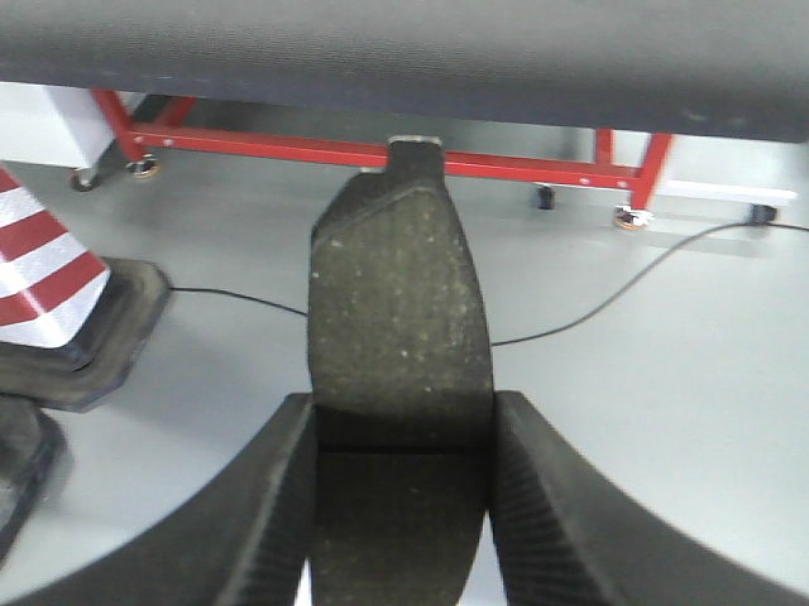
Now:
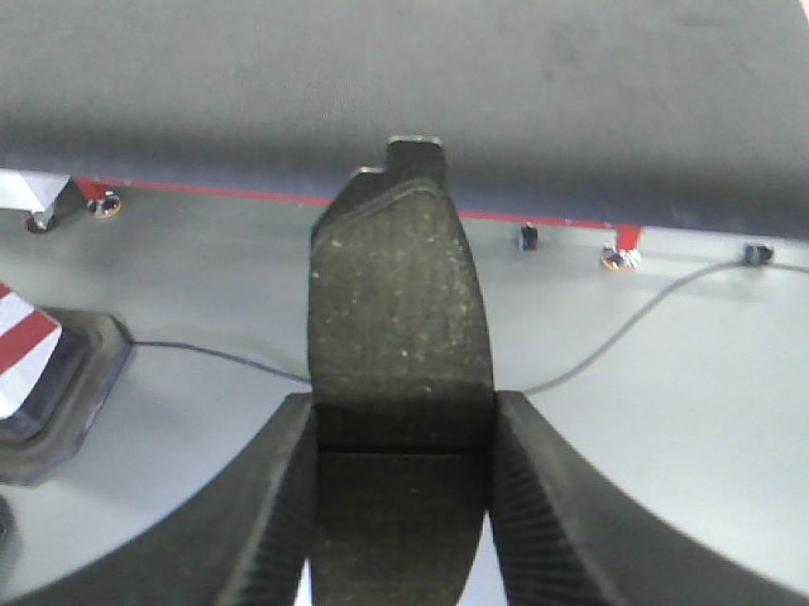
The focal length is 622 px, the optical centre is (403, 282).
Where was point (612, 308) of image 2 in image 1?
[623, 263]
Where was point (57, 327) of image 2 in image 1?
[106, 269]
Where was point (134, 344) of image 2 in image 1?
[174, 289]
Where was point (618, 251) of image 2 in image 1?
[630, 211]
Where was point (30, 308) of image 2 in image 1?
[83, 248]
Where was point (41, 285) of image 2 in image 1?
[84, 237]
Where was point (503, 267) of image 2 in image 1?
[520, 225]
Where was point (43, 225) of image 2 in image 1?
[87, 183]
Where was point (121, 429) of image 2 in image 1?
[164, 364]
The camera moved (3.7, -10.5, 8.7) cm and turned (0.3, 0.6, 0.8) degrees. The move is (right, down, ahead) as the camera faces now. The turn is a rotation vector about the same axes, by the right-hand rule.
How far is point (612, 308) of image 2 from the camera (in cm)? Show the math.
Same point in image 1: (623, 263)
Lens distortion: small
With the camera's turn undone = (623, 263) rotated by (-0.3, -0.6, -0.8) degrees = (615, 263)
Shift in y = 263 - 308 = -45 px
Pixels from centre = 263 - 282 = -19 px
Depth = (focal length * move down - pixels from centre * move ahead) / shift = (622 * (-10.5) - (-19) * 8.7) / (-45) = (-6531 - (-165.3)) / (-45) = -6365.7 / (-45) = 141.5 cm
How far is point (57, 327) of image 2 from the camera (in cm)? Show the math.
Same point in image 1: (106, 269)
Lens distortion: small
With the camera's turn undone = (106, 269) rotated by (-0.3, -0.6, -0.8) degrees = (98, 276)
Shift in y = 276 - 327 = -51 px
Pixels from centre = 276 - 282 = -6 px
Depth = (focal length * move down - pixels from centre * move ahead) / shift = (622 * (-10.5) - (-6) * 8.7) / (-51) = (-6531 - (-52.2)) / (-51) = -6478.8 / (-51) = 127.0 cm
